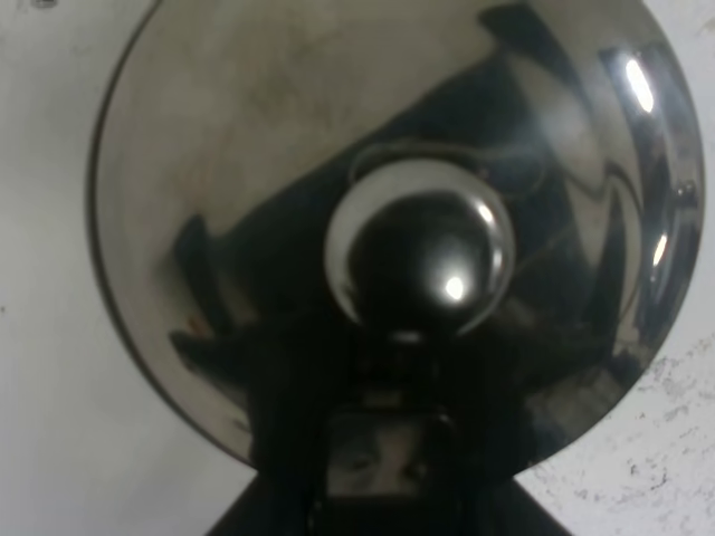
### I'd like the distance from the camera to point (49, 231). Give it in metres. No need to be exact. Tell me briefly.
Its depth is about 0.18 meters.

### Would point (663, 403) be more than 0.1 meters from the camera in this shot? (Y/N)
Y

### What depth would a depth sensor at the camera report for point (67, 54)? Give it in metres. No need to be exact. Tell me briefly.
It's 0.18 meters away.

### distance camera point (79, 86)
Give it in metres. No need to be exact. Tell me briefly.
Estimated at 0.18 meters.

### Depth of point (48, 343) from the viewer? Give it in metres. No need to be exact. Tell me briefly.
About 0.19 meters from the camera.

